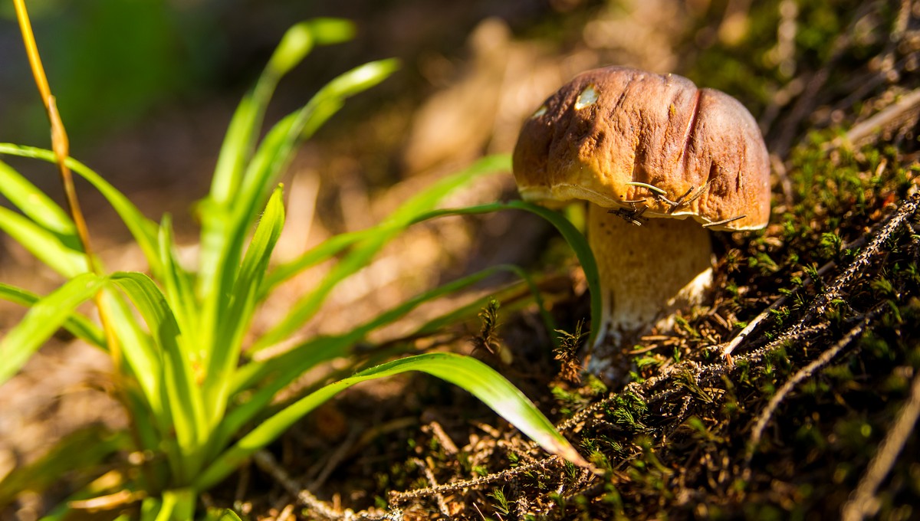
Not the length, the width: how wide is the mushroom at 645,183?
7 centimetres
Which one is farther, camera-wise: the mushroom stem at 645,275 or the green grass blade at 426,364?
the mushroom stem
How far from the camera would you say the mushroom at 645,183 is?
16 centimetres
